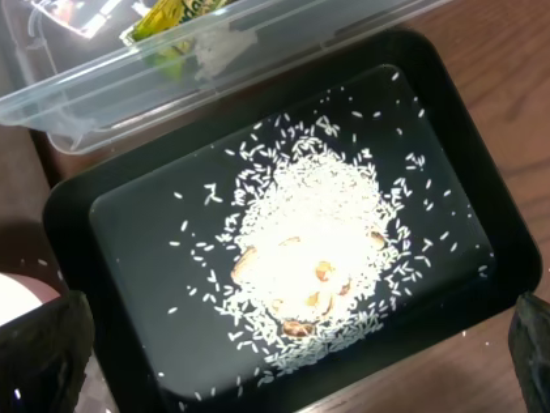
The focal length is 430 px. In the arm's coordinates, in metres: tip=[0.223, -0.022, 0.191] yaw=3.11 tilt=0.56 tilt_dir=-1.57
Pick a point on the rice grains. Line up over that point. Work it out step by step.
Rice grains: pixel (306, 250)
Where the gripper would land: (301, 263)
Offset right in the picture ~ 0.003 m
Offset up in the picture ~ 0.009 m
Picture right, in the arm's axes = (cos(yaw), sin(yaw)) = (cos(3.11), sin(3.11)) = (-1.000, 0.032)
Picture up, in the arm's axes = (-sin(yaw), cos(yaw)) = (-0.032, -1.000)
Move = offset right * picture right + offset up * picture up = 0.003 * (-1.000, 0.032) + 0.009 * (-0.032, -1.000) = (-0.003, -0.009) m
Goal = tip + move = (0.223, -0.022) + (-0.003, -0.009) = (0.220, -0.031) m
Length of the move = sqrt((-0.003)**2 + (-0.009)**2) = 0.009 m
Already lined up (within 0.02 m)? 0.009 < 0.02, so yes
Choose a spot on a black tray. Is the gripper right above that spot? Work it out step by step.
Black tray: pixel (495, 222)
Where the gripper would land: (301, 263)
Offset right in the picture ~ 0.128 m
Offset up in the picture ~ 0.028 m
Picture right, in the arm's axes = (cos(yaw), sin(yaw)) = (cos(3.11), sin(3.11)) = (-1.000, 0.032)
Picture up, in the arm's axes = (-sin(yaw), cos(yaw)) = (-0.032, -1.000)
Move = offset right * picture right + offset up * picture up = 0.128 * (-1.000, 0.032) + 0.028 * (-0.032, -1.000) = (-0.129, -0.024) m
Goal = tip + move = (0.223, -0.022) + (-0.129, -0.024) = (0.094, -0.046) m
Length of the move = sqrt((-0.129)**2 + (-0.024)**2) = 0.131 m
Lined up (within 0.02 m)? 0.131 >= 0.02, so no
